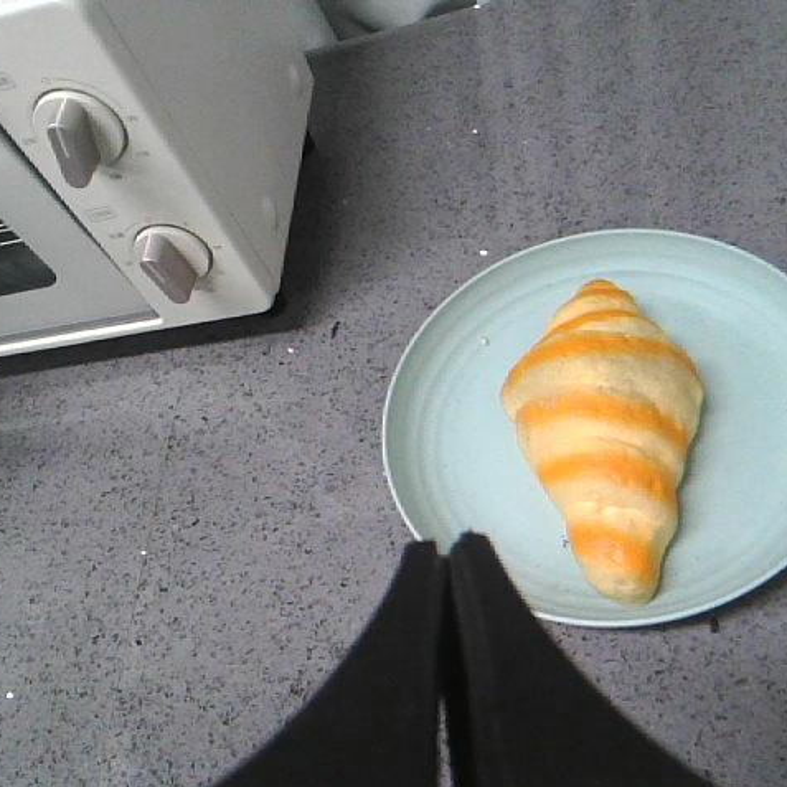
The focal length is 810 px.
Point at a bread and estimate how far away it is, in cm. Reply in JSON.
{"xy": [603, 400], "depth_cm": 32.1}
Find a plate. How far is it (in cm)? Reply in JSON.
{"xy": [777, 438], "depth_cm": 33.9}
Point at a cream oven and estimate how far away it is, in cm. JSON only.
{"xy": [111, 141], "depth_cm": 33.6}
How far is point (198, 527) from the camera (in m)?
0.39
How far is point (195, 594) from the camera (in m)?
0.37
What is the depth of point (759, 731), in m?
0.28
